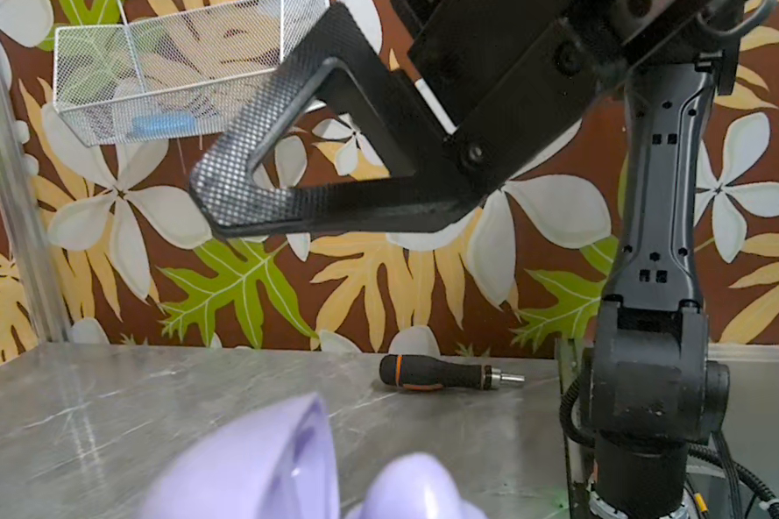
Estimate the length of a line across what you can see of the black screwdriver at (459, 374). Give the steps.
Real size ≈ 15.2 cm
Edge pixels: (379, 372), (521, 376)
Size in pixels = √((521 − 379)² + (376 − 372)²) = 142 px
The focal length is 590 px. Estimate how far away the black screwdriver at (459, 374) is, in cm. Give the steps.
Distance = focal length × real size ÷ size in pixels = 590 × 15.2 ÷ 142 = 63.2 cm
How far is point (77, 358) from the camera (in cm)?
77.9
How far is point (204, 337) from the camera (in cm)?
85.2
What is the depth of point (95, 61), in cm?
66.1
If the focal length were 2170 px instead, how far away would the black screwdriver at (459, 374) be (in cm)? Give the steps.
Distance = focal length × real size ÷ size in pixels = 2170 × 15.2 ÷ 142 = 232.3 cm
